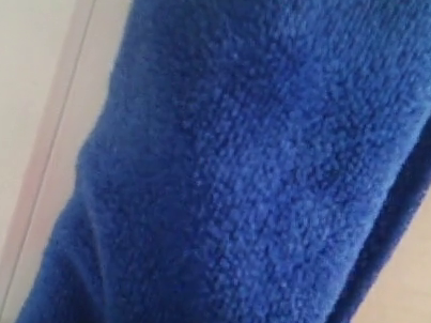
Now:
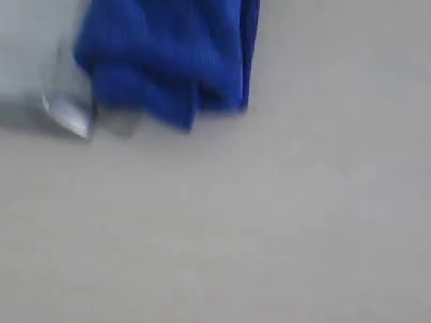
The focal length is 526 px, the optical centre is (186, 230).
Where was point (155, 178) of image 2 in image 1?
out of view
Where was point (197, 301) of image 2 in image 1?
out of view
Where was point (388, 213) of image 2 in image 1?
out of view
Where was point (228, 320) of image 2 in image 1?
out of view
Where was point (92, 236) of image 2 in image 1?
out of view
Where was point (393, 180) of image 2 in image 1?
out of view
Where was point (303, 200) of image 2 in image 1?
out of view
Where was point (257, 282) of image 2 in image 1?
out of view
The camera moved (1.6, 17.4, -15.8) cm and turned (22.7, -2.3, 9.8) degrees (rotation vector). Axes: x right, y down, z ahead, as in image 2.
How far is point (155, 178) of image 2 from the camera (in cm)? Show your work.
Same point in image 1: out of view, so can't triangulate
Estimated depth ≈ 26.8 cm
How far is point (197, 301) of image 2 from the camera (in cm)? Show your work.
Same point in image 1: out of view, so can't triangulate
Estimated depth ≈ 25.8 cm
